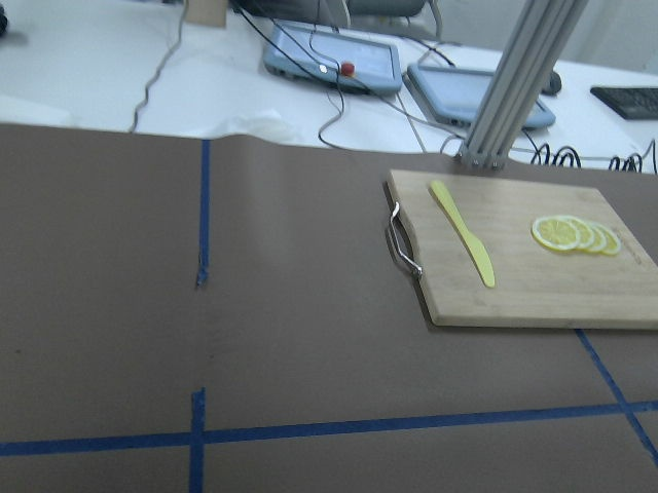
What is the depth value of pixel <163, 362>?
The estimated depth of pixel <163, 362> from the camera is 0.404 m.

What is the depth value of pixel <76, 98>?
The estimated depth of pixel <76, 98> from the camera is 0.816 m.

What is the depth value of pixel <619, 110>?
The estimated depth of pixel <619, 110> from the camera is 1.223 m.

